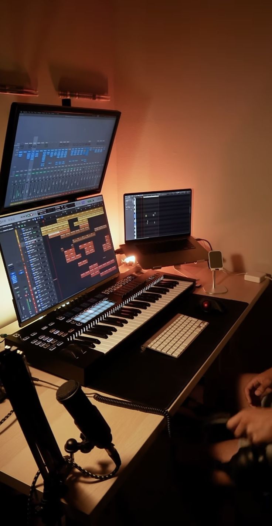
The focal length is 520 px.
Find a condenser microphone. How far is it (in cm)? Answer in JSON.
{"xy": [84, 414], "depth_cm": 115.5}
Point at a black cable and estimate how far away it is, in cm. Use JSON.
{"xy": [134, 407], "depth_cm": 136.0}
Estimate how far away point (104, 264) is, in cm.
195.8
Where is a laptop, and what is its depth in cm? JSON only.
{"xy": [161, 229], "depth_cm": 223.1}
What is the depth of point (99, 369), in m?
1.487
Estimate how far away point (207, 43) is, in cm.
209.1
